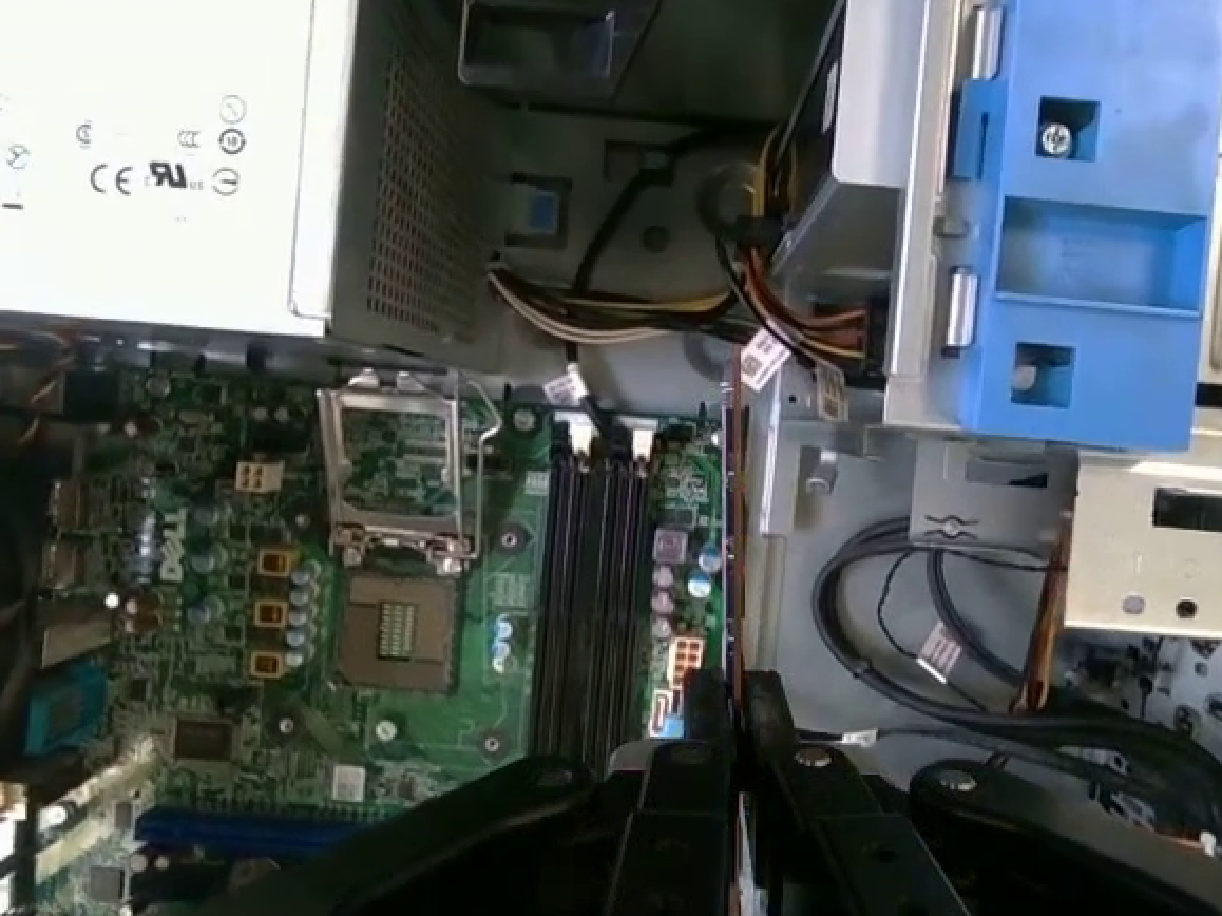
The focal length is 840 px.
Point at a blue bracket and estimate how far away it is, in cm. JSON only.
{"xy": [1090, 138], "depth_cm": 14.8}
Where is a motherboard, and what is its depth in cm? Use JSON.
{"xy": [311, 672], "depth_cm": 30.2}
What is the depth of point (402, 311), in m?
0.197
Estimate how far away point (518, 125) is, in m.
0.308
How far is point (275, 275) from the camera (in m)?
0.156
